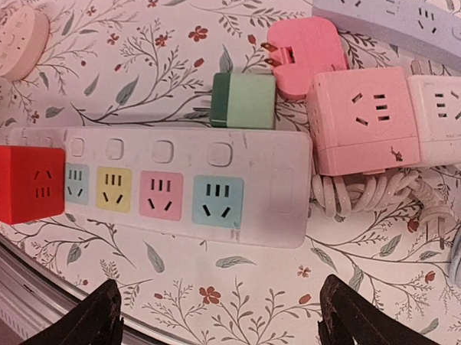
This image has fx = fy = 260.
To keep the white power strip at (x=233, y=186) from colliding with the red cube adapter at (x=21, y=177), which sideways direction in the image should it not be moved, left or right? -> Left
Tap the white power strip on its left side, camera view. Does the white power strip end up farther or closer, relative to the red cube adapter? -> Farther
